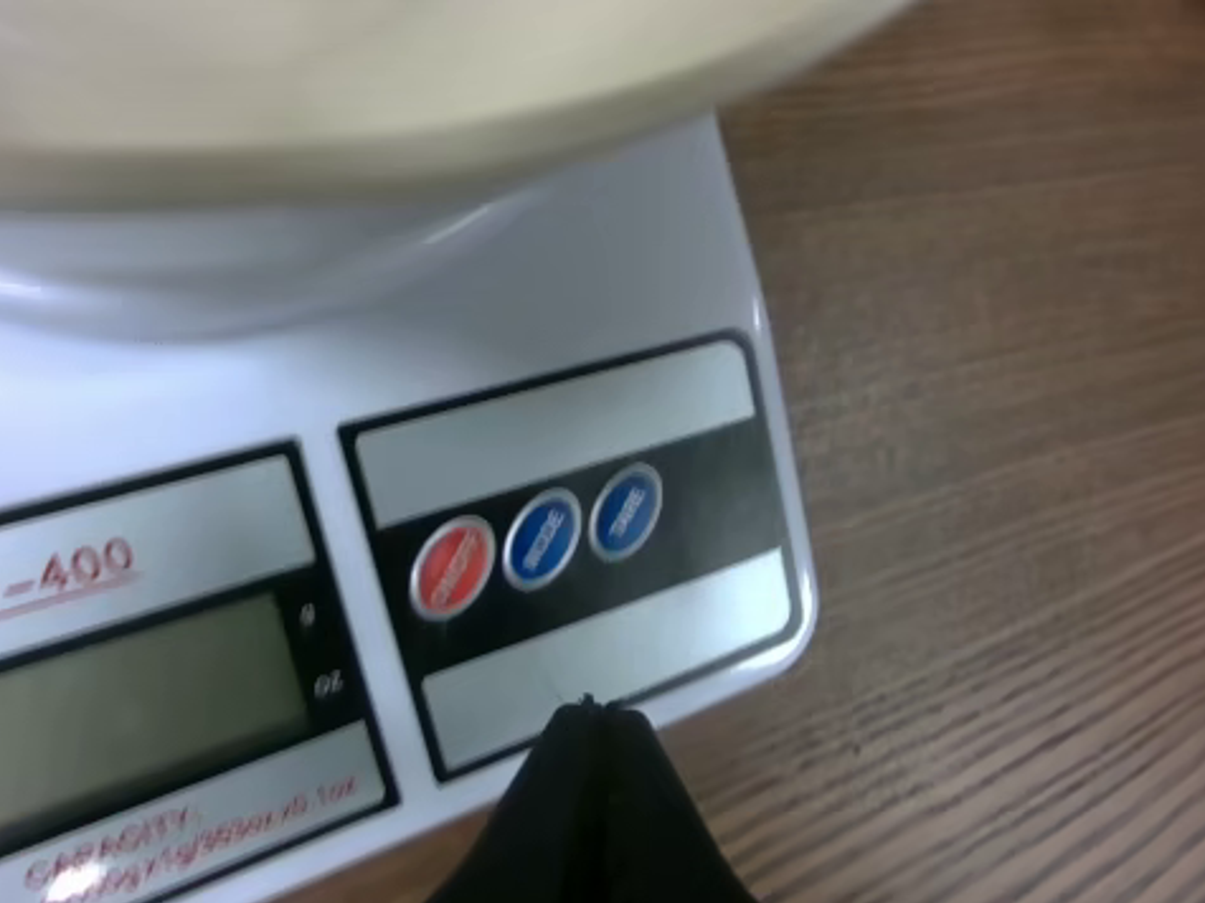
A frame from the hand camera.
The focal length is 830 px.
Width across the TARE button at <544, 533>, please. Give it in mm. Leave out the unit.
10
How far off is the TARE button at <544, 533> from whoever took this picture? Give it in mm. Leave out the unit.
125
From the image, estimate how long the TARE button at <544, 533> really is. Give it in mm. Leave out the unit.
16
